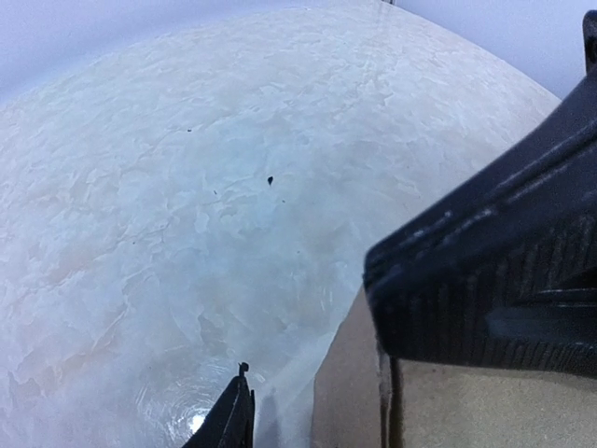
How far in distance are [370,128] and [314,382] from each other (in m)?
0.183

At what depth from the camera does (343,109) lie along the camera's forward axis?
0.821ft

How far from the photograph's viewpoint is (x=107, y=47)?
31.9cm

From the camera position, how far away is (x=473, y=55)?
388mm

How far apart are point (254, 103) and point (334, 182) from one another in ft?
0.334

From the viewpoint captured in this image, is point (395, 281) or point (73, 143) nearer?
point (395, 281)

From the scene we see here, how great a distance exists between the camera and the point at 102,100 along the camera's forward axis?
24.4cm

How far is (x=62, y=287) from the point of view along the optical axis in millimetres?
141

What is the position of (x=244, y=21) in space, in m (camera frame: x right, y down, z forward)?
(-0.071, -0.262, 0.368)

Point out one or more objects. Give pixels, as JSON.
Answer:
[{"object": "cardboard", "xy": [448, 411]}]

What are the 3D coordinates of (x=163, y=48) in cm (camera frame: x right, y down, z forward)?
(-15.2, -19.8, 31.2)

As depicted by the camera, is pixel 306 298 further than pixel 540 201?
Yes

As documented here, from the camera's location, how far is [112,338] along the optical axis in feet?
0.426

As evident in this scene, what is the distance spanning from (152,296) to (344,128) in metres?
0.173

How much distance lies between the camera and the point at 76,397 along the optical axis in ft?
0.362

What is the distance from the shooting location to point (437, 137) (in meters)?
0.241

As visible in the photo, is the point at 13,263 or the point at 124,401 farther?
the point at 13,263

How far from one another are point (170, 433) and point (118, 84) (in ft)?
0.952
